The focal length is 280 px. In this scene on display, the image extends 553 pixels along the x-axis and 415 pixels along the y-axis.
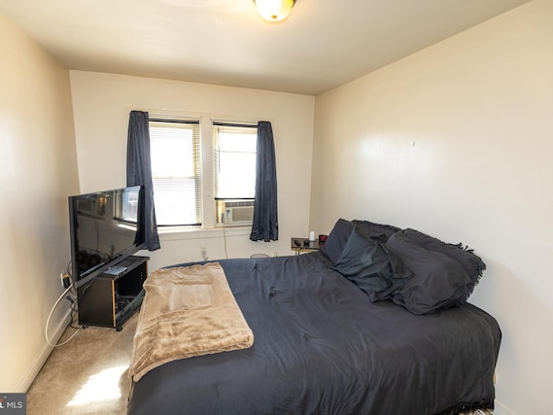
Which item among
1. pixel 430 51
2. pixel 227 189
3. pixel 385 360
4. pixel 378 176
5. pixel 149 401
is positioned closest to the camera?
pixel 149 401

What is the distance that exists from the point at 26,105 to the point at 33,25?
547mm

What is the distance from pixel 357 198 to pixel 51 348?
3.13 metres

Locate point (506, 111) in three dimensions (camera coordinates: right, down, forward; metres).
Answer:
(1.43, -0.60, 1.76)

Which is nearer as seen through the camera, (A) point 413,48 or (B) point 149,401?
(B) point 149,401

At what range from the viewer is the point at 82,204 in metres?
2.14

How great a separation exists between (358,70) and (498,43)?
1.22m

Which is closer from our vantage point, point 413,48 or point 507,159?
point 507,159

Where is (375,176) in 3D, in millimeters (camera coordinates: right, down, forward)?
(1002, -315, 2851)

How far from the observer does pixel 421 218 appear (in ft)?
7.79

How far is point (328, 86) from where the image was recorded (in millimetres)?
3368

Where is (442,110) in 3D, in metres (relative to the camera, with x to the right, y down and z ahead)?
(1.27, -0.74, 2.16)

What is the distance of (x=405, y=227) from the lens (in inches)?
100

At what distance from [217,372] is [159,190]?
2.68 meters

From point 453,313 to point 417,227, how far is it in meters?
0.83

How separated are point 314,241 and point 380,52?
2106mm

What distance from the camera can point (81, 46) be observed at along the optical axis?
2.27 m

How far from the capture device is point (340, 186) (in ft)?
11.2

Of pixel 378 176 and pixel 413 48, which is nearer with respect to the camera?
pixel 413 48

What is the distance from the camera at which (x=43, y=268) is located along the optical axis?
7.17 feet

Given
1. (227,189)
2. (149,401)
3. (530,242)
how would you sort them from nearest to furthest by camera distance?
(149,401) < (530,242) < (227,189)

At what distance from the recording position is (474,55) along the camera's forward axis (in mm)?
1919

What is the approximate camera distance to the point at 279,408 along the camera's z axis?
1198mm
